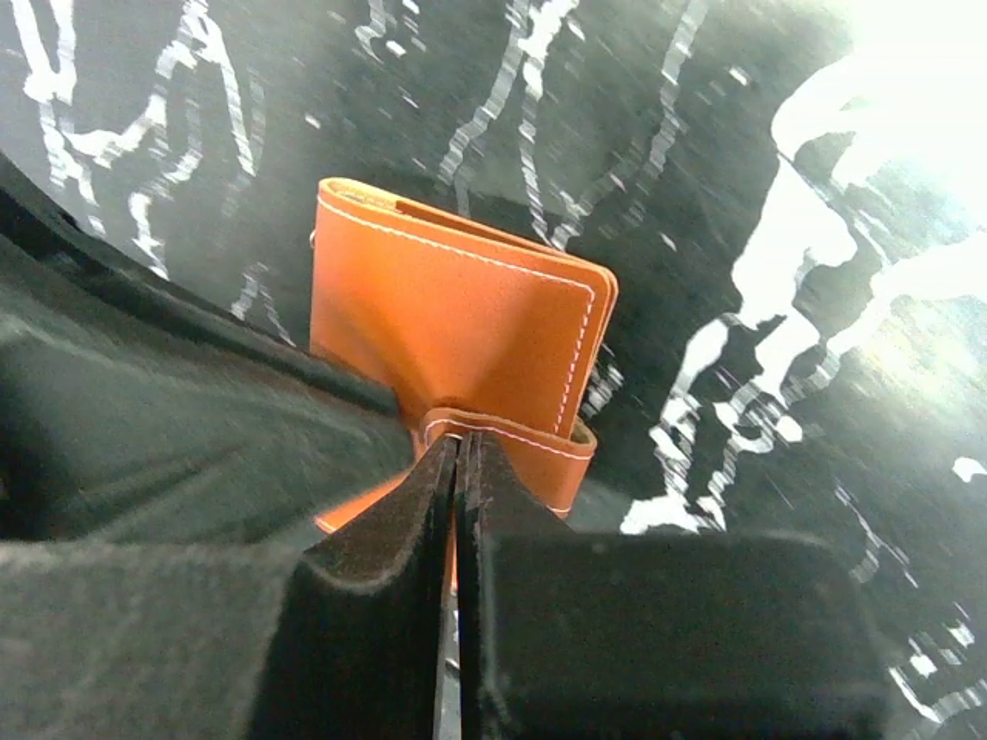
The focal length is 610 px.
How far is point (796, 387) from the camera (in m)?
0.126
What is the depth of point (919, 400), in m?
0.118
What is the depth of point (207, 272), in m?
0.171
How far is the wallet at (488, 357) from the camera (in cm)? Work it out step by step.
Actual size: about 6.9 cm
Endpoints: (313, 296), (583, 391)
Size in the image = sqrt((583 - 313)^2 + (391 - 296)^2) = 286 px
Distance from the camera = focal length * actual size / size in the image = 610 * 6.9 / 286 = 14.7 cm
